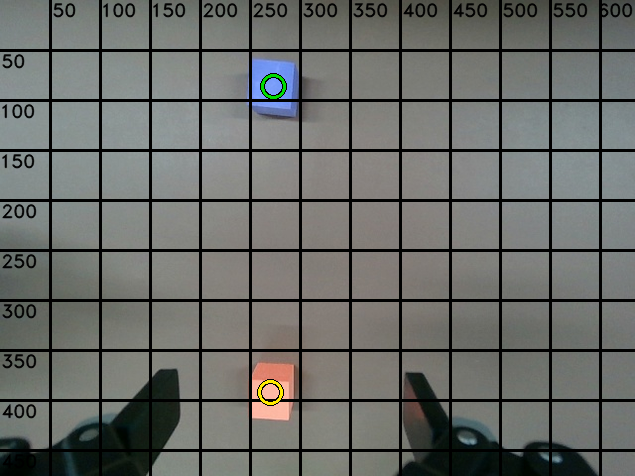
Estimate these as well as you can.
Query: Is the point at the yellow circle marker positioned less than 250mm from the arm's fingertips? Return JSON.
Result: {"value": false}
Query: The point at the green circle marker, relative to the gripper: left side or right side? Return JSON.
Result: {"value": "left"}
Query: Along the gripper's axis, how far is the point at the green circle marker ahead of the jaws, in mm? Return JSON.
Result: {"value_mm": 372}
